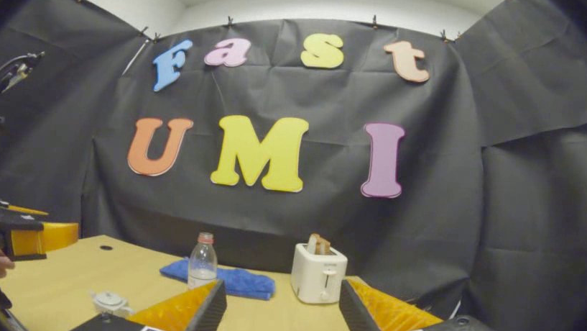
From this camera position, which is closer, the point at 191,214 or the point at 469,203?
the point at 469,203

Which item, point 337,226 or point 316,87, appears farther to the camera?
point 316,87

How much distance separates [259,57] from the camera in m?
1.007

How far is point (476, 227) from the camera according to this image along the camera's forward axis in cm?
62.0

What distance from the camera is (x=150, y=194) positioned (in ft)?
2.854

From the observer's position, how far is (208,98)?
0.971m

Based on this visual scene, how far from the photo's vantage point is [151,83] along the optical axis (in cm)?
107.3

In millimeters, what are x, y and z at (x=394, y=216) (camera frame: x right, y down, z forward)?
(364, 204, 754)

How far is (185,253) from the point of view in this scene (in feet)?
2.647

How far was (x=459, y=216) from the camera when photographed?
66.1 cm

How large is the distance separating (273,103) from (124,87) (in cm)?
102.5

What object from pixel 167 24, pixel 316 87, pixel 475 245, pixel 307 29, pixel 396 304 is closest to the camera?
pixel 396 304

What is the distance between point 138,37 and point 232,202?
1.564 metres

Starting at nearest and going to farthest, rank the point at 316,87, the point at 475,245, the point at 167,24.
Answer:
the point at 475,245, the point at 316,87, the point at 167,24

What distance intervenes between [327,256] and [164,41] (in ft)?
5.667

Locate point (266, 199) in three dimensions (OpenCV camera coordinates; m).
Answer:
(-0.096, 0.140, 0.822)

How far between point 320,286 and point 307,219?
297 millimetres

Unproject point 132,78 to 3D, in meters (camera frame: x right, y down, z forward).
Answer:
(-1.019, -0.663, 1.108)

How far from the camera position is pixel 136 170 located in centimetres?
91.0

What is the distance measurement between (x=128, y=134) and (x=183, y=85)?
41.5cm

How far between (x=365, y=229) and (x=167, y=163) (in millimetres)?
868

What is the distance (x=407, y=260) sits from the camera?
70.2 centimetres

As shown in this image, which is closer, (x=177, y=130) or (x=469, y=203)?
(x=469, y=203)
